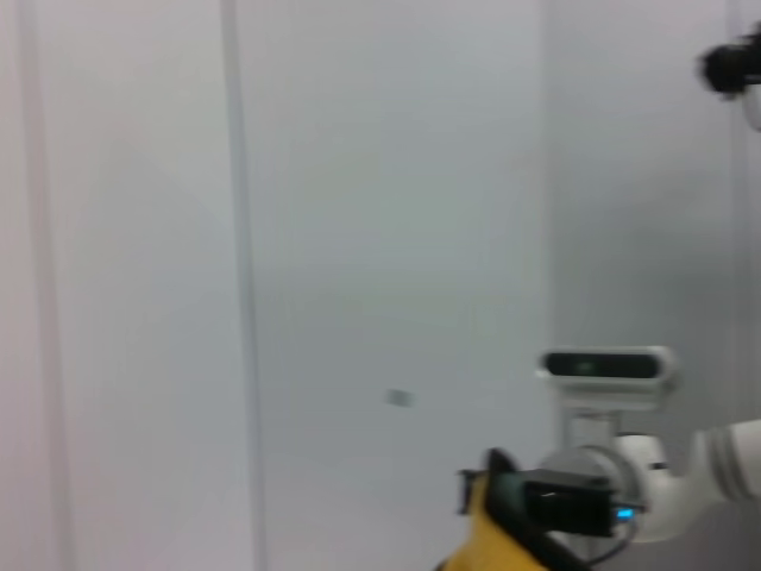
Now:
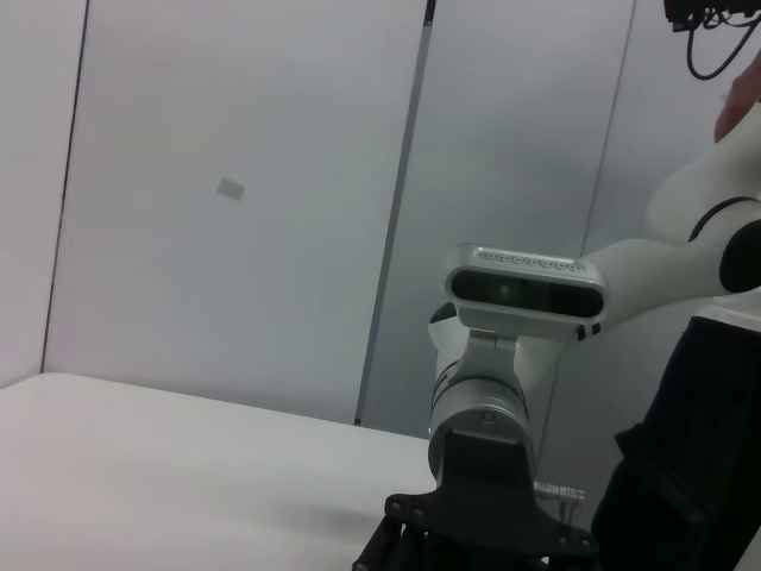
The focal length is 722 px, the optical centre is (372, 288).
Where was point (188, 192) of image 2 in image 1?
[361, 405]
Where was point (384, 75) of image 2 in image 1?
[527, 263]
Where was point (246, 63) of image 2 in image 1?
[396, 280]
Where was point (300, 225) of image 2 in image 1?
[470, 418]
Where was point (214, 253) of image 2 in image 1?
[394, 459]
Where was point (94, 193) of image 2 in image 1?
[279, 422]
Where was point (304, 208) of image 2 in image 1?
[471, 401]
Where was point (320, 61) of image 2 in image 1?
[463, 263]
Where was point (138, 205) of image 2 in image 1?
[319, 425]
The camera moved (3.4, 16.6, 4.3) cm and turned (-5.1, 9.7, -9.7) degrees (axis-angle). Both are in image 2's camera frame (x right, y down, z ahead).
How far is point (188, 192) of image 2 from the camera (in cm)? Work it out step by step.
Same point in image 1: (361, 405)
Lens distortion: small
Corrected for the turn = (361, 405) rotated by (5.1, -9.7, 9.7) degrees = (224, 328)
Disparity in y = 328 - 192 = 136 px
Pixels from centre = 328 - 288 = 40 px
Depth = (focal length * move down - pixels from centre * move ahead) / disparity = (722 * 16.6 - 40 * 4.3) / 136 = (11985.2 - 172) / 136 = 11813.2 / 136 = 86.9 cm
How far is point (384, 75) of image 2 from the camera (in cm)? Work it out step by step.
Same point in image 1: (527, 263)
Lens distortion: small
Corrected for the turn = (527, 263) rotated by (5.1, -9.7, 9.7) degrees = (411, 216)
Disparity in y = 216 - 75 = 141 px
Pixels from centre = 216 - 288 = -72 px
Depth = (focal length * move down - pixels from centre * move ahead) / disparity = (722 * 16.6 - (-72) * 4.3) / 141 = (11985.2 - (-309.6)) / 141 = 12294.8 / 141 = 87.2 cm
